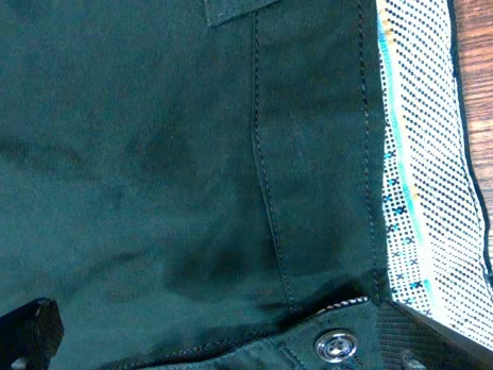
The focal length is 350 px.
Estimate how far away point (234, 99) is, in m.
0.13
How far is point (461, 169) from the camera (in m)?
0.12
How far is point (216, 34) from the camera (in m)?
0.13
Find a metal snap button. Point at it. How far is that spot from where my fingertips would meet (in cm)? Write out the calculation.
Where the fingertips would meet: at (218, 316), depth ≈ 9.5 cm
Metal snap button: at (337, 343), depth ≈ 13.2 cm
Ahead = object depth - fingertip depth = 13.2 - 9.5 = 3.7 cm
Right of the fingertips ≈ 4.6 cm
Down from the fingertips ≈ 2.4 cm
Straight-line distance = sqrt(ahead^2 + right^2 + down^2) = sqrt(3.7^2 + 4.6^2 + 2.4^2) = 6.4 cm
